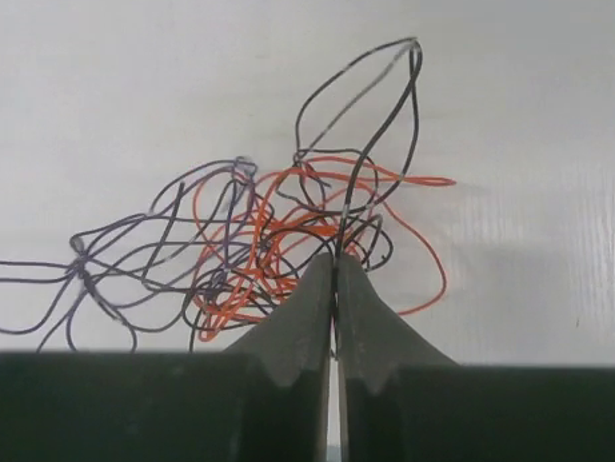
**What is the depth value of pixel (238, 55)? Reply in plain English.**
Around 16in.

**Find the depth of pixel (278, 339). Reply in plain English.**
Depth: 3in.

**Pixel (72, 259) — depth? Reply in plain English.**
Somewhere near 18in.

